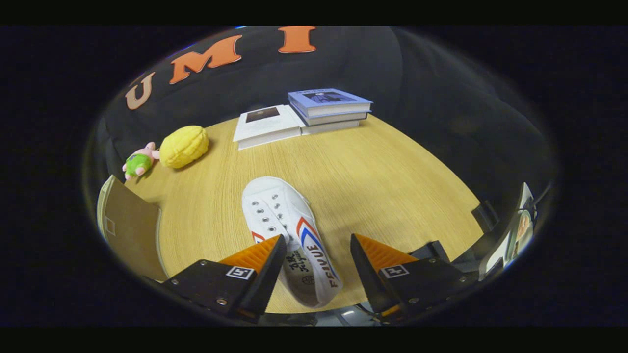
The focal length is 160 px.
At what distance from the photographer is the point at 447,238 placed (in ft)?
0.52

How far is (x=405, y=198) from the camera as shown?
21.8 centimetres

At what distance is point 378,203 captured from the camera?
0.21 metres

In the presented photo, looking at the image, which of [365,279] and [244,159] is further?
[244,159]

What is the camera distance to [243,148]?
13.50 inches

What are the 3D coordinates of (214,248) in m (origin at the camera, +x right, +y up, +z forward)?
(-0.144, -0.105, 0.170)

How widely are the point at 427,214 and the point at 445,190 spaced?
81mm

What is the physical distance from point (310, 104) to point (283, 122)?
0.285 ft

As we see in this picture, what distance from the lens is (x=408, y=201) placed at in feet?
0.70

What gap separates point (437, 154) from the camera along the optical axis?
2.304 ft

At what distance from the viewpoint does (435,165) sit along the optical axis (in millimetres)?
271

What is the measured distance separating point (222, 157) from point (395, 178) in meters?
0.37

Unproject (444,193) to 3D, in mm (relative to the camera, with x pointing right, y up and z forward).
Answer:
(218, -22, 217)

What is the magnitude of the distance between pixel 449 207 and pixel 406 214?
0.09m

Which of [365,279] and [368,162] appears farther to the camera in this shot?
[368,162]

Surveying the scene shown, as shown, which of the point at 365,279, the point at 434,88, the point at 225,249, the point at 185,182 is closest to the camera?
the point at 365,279

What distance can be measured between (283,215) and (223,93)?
0.74m

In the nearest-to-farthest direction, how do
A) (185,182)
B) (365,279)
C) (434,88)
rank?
(365,279), (185,182), (434,88)

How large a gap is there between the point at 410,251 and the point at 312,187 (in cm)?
17.5

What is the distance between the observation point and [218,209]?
22.0 cm

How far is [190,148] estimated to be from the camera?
0.28m

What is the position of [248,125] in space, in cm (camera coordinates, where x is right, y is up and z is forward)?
(-19.3, 18.0, 38.2)

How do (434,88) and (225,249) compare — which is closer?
(225,249)
